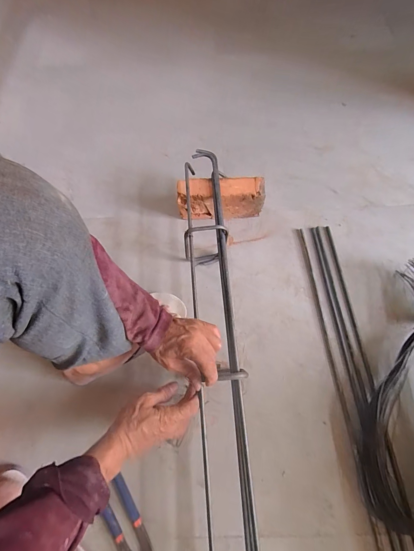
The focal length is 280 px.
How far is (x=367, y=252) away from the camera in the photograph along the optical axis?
0.655 metres

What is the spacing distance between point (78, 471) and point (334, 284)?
0.555m

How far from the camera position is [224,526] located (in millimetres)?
505

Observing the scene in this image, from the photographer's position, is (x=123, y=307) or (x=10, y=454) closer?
(x=123, y=307)

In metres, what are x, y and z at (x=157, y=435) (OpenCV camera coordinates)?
(-0.073, 0.228, 0.435)

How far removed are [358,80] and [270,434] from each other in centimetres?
104.3

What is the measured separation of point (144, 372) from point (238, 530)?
0.291m

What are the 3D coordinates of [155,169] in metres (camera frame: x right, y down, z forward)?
(-0.138, -0.292, 0.737)

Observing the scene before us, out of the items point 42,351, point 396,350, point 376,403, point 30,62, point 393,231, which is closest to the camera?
point 42,351

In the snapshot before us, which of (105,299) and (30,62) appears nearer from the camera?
(105,299)

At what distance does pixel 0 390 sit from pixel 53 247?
53.8 centimetres

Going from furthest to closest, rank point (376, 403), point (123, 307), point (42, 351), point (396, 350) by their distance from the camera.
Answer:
point (396, 350), point (376, 403), point (123, 307), point (42, 351)

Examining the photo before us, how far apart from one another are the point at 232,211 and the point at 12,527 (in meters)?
0.589

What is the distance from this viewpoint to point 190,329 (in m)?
0.439

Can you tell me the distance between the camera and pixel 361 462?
51.7 centimetres

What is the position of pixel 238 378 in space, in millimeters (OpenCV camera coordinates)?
(48, 153, 451)

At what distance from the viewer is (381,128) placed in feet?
2.659

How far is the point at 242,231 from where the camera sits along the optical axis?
675 mm

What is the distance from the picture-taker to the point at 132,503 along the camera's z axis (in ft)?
1.669

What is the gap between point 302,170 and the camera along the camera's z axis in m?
0.737

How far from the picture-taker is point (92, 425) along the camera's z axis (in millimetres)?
548

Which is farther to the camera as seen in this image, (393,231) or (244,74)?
(244,74)

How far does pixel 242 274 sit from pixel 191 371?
10.59 inches
